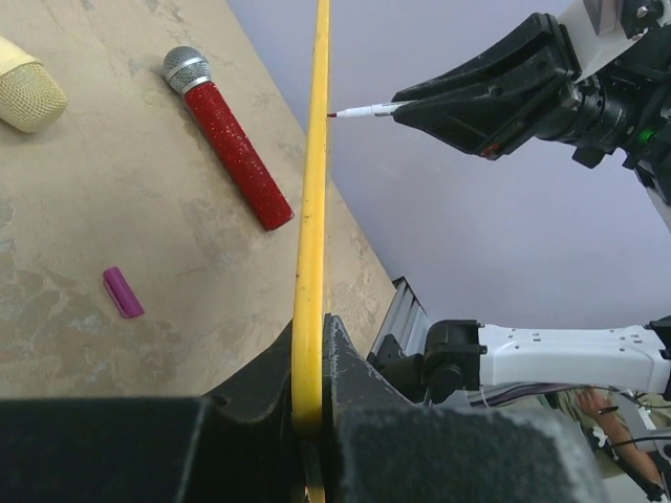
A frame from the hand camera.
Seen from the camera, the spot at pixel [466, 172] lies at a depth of 28.2 in.
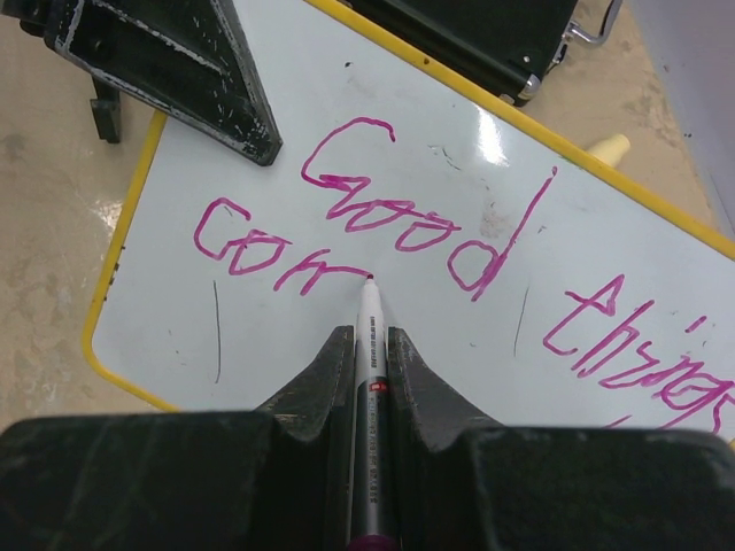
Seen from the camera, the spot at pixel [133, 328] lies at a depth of 8.6 in.
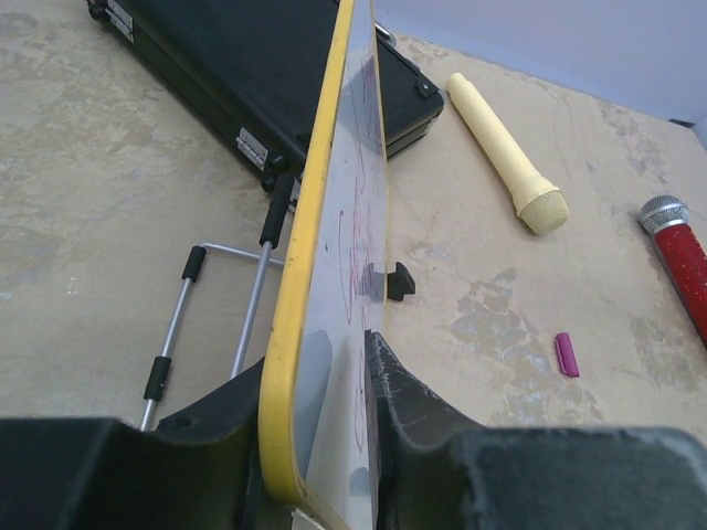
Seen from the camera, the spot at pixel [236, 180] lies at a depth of 14.4 in.
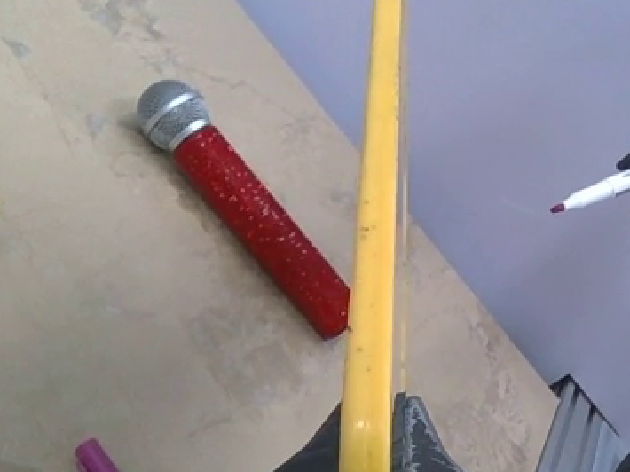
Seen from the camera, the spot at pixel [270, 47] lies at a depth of 31.7 in.
